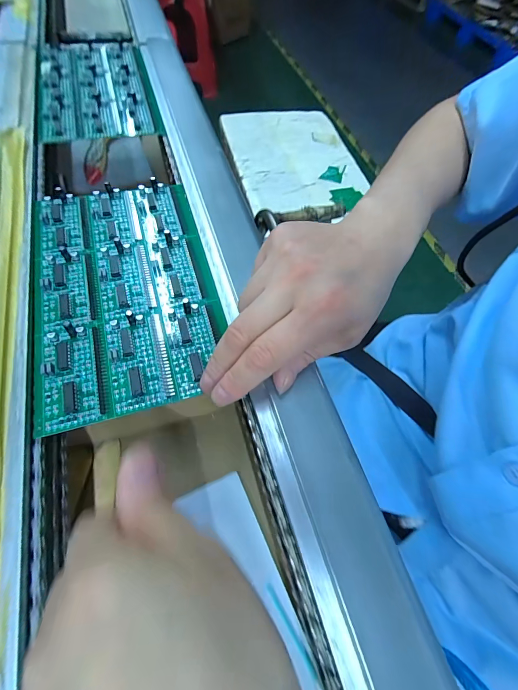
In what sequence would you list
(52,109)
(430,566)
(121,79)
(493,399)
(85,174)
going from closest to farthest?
(493,399), (430,566), (52,109), (121,79), (85,174)

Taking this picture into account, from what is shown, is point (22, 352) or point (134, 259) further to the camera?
point (134, 259)

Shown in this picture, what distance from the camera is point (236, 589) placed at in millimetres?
104

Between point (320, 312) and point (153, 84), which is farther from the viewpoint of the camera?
point (153, 84)

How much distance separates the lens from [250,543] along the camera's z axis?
0.228 metres

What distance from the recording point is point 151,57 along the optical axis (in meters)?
0.424

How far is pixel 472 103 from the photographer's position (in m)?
0.251

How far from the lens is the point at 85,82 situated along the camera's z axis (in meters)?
0.381

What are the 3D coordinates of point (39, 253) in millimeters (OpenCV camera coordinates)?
(-169, -71, 252)

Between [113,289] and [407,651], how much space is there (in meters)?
0.261

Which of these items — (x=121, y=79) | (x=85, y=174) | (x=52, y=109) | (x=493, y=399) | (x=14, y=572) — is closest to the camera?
(x=14, y=572)

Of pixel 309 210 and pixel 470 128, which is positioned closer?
pixel 470 128

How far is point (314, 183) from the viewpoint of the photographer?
2.405ft

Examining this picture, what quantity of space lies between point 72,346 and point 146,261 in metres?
0.085

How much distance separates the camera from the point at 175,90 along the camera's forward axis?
1.234 ft

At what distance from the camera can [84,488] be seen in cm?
25.6

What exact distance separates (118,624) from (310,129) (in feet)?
3.284

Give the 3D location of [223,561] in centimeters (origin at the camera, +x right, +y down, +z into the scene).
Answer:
(-1.2, 7.5, 11.3)

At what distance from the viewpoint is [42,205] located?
0.275 meters

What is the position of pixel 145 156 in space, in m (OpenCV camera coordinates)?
(-0.164, -0.270, 0.472)

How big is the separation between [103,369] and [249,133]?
32.24 inches

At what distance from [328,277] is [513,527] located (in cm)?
16.7

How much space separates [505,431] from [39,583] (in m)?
0.254
